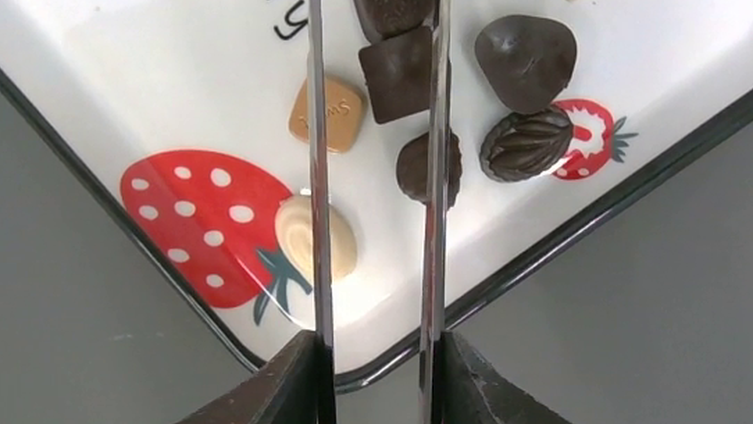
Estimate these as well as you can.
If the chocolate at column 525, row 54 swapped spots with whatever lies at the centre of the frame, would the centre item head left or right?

Right.

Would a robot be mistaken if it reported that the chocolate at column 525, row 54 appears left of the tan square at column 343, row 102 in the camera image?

Yes.

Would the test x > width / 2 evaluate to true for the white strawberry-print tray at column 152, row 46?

No.

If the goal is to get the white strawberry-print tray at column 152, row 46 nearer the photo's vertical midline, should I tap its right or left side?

Left.

